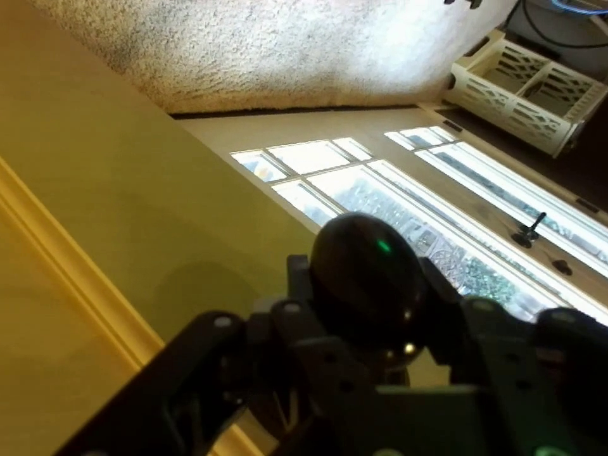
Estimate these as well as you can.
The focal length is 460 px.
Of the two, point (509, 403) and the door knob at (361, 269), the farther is the door knob at (361, 269).
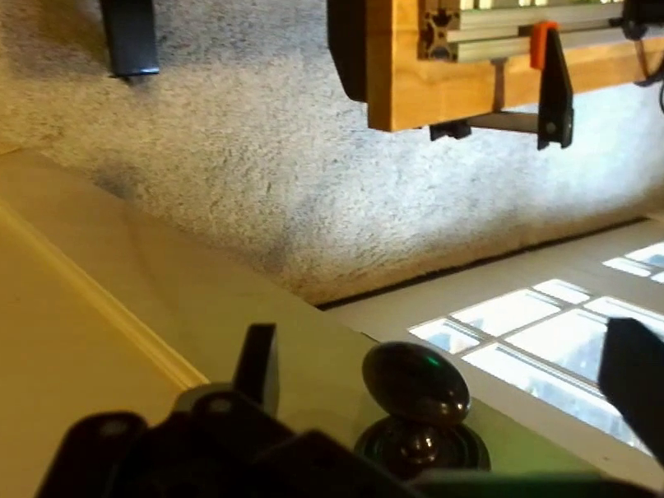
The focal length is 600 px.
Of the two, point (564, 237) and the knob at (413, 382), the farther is point (564, 237).
